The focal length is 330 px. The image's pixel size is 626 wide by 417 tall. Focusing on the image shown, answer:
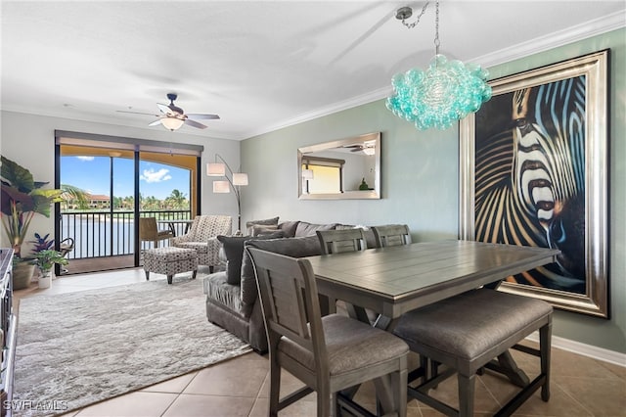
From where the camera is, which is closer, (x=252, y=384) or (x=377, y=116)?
(x=252, y=384)

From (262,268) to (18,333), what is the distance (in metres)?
2.86

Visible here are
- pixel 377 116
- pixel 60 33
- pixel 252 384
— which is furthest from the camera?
pixel 377 116

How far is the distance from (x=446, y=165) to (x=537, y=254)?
1.53m

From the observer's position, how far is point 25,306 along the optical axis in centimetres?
367

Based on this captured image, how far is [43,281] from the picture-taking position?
4.52 m

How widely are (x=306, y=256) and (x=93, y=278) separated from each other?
4269 millimetres

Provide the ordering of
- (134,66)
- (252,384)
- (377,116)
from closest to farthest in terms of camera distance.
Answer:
(252,384), (134,66), (377,116)

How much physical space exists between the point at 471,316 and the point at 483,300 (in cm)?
31

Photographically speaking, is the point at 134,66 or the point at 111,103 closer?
the point at 134,66

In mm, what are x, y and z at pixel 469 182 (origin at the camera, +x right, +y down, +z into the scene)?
(1515, -250, 3221)

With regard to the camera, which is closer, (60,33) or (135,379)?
(135,379)

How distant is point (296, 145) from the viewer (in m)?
5.54

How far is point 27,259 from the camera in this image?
4613mm

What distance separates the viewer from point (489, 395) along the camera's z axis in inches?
79.6

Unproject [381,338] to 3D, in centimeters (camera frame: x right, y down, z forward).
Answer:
(31, 57, 148)

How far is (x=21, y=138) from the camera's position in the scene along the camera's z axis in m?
4.77

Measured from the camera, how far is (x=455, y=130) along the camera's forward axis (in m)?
3.37

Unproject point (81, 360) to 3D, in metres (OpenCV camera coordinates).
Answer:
(-1.68, 1.11, 2.43)

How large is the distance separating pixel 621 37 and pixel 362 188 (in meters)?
2.73

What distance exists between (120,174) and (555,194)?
22.6 feet

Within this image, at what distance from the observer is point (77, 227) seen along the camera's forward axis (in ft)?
21.2

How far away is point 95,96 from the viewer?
14.2ft
